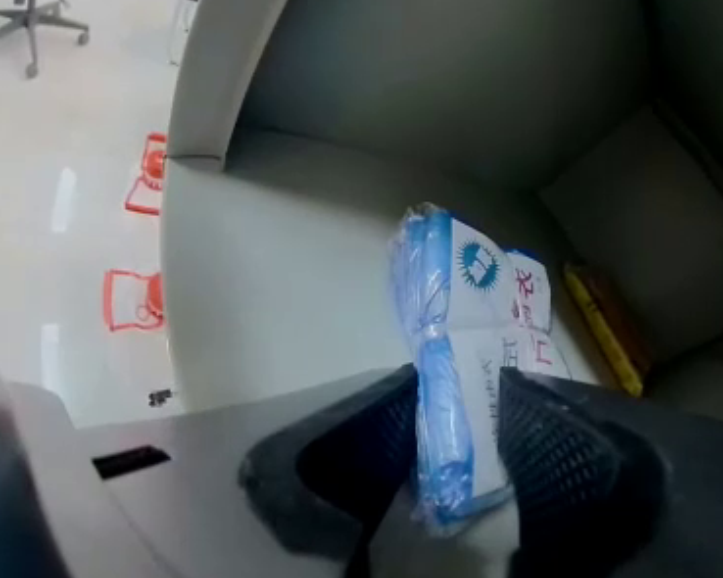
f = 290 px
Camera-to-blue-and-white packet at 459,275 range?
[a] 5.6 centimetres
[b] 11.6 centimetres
b
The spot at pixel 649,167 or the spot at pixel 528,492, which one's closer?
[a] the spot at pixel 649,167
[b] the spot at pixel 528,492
b
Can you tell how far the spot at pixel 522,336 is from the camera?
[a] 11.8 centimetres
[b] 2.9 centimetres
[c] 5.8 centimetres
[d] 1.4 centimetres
a
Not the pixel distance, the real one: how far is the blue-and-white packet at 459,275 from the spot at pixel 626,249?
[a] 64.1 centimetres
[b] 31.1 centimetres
b
